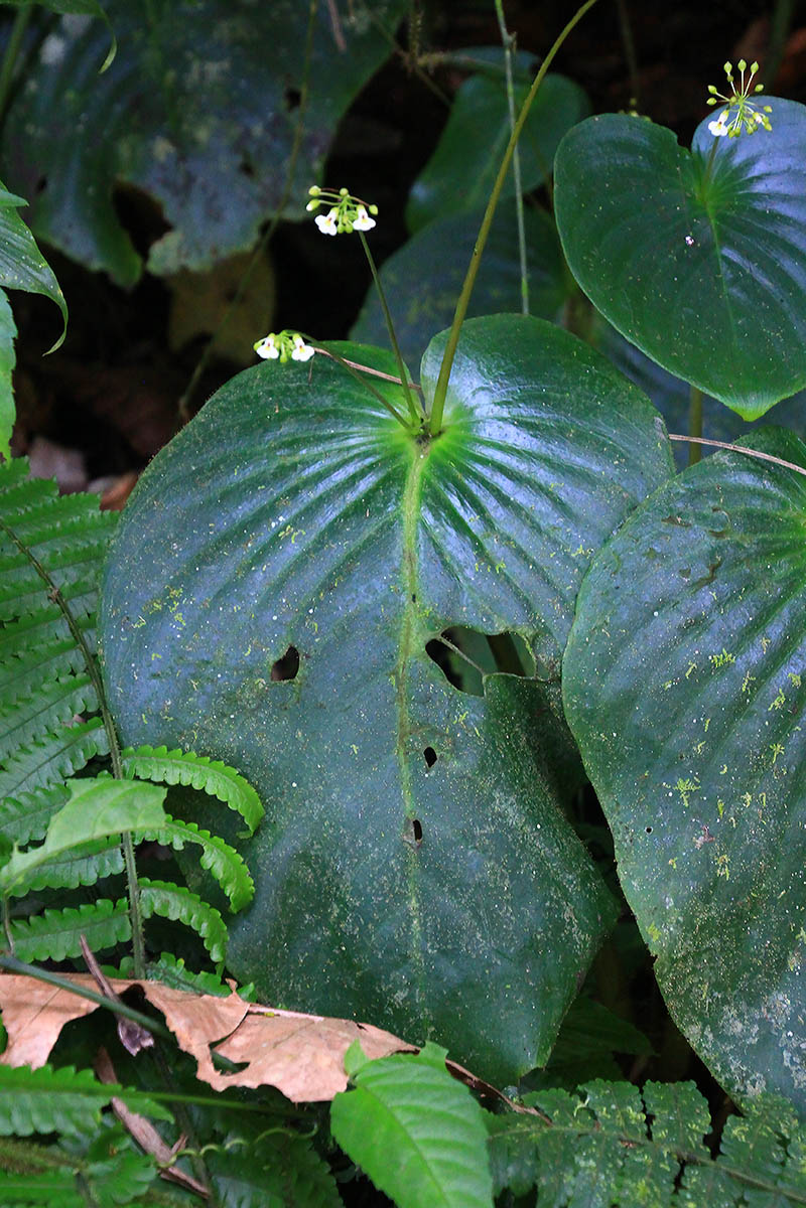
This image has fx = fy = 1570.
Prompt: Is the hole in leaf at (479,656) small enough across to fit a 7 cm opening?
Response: Yes

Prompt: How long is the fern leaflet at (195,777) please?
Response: About 4.5 cm

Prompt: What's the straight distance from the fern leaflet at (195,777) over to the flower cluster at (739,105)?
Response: About 28.5 cm

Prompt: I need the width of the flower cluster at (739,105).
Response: About 2.1 cm

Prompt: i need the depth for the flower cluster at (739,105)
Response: About 52.7 cm

